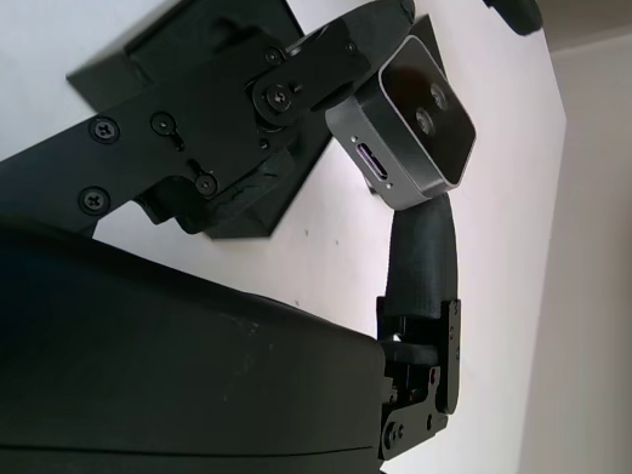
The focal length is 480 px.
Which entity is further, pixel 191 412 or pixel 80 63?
pixel 80 63

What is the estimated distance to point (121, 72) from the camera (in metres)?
0.164

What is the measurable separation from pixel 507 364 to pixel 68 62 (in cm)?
48.9

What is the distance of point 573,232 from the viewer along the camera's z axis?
2.229ft

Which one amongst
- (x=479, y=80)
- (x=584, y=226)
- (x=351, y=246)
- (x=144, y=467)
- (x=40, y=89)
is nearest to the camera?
(x=144, y=467)

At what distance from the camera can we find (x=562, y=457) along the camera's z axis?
57.6 cm

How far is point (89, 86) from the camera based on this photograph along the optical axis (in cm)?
17.3

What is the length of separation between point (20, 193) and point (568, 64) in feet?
3.004

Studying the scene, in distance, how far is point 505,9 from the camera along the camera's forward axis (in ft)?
0.900

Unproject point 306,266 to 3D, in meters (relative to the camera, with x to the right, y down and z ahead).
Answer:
(-0.005, 0.016, 0.275)

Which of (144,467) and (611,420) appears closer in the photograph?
(144,467)

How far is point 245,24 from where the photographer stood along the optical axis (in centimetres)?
19.5

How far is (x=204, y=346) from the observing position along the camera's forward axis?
0.066m

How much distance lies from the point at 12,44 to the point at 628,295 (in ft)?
2.292

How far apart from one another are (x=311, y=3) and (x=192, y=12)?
11.2 cm

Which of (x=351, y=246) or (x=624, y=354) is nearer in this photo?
(x=351, y=246)

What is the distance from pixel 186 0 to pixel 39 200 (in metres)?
0.136

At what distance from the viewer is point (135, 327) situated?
5.9 cm

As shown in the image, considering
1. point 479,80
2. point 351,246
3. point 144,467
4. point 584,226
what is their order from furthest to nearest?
point 584,226
point 479,80
point 351,246
point 144,467

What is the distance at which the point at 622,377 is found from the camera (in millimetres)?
577

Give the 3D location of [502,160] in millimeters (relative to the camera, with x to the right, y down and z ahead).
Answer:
(203, -83, 503)

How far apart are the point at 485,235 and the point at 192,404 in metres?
0.436

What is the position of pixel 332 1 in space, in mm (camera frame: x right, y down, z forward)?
(10, -141, 281)
